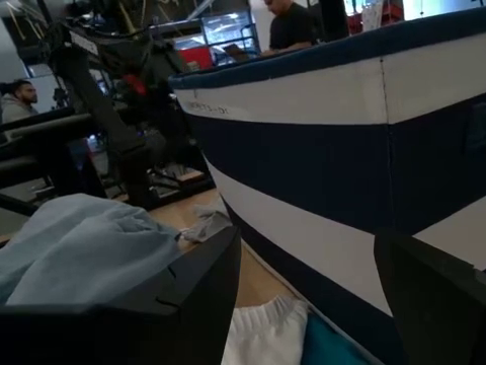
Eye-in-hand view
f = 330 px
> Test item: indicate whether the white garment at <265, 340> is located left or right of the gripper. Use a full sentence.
To center on the white garment at <265, 340>, the arm must translate left.
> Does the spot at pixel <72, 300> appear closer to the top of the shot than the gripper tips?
No.
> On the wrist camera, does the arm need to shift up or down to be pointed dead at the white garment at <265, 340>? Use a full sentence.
Pointing the TCP at the white garment at <265, 340> means moving it in the image down.
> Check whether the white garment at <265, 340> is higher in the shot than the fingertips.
No.
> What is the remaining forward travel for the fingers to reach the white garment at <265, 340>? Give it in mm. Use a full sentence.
Counting only the direction the gripper points, the white garment at <265, 340> is ahead of the jaw tips by 116 millimetres.
